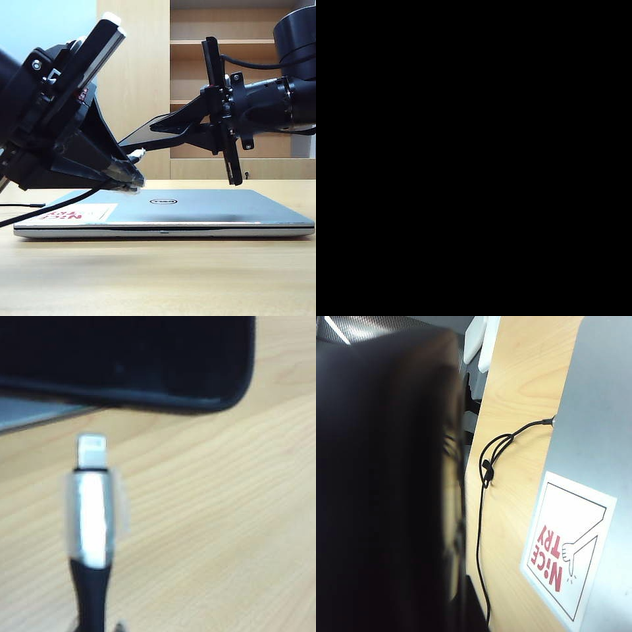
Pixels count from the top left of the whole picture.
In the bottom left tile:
### If I drew a straight line from pixel (x=103, y=549) to the phone at pixel (x=53, y=320), how long would it be?
Estimated: 43 mm.

### distance camera the phone at pixel (x=53, y=320)
Roughly 73 mm.

### What's the camera depth reading for pixel (x=157, y=584)?
Depth: 211 mm.

